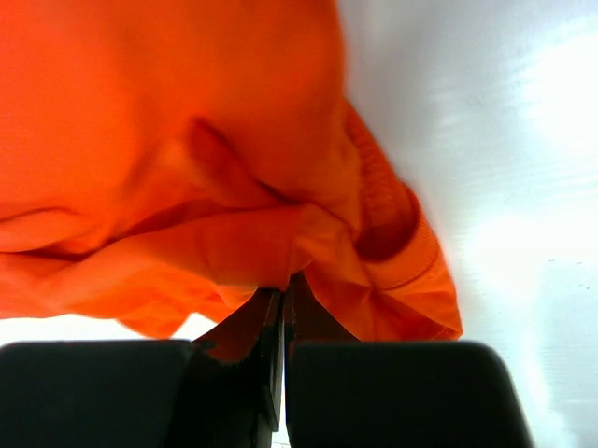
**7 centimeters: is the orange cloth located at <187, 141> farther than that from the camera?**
yep

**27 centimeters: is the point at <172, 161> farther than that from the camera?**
nope

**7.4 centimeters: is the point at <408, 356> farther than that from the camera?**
nope

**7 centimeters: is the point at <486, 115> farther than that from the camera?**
yep

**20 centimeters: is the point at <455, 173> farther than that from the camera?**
nope

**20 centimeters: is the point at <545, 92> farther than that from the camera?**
nope

